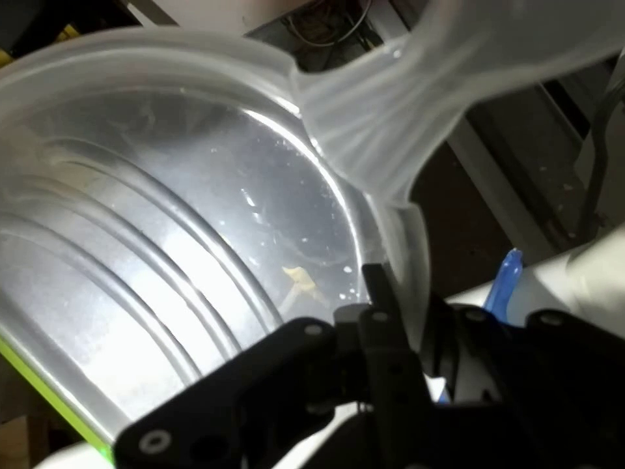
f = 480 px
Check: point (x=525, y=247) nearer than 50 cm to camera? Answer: No.
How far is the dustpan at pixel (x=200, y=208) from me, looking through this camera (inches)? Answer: It's 7.9 in away.
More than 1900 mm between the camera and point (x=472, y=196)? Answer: No.
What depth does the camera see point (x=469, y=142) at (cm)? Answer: The depth is 109.8 cm.
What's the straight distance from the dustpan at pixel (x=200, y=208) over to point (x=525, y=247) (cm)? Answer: About 95.5 cm.
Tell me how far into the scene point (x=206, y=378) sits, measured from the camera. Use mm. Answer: Around 101 mm.
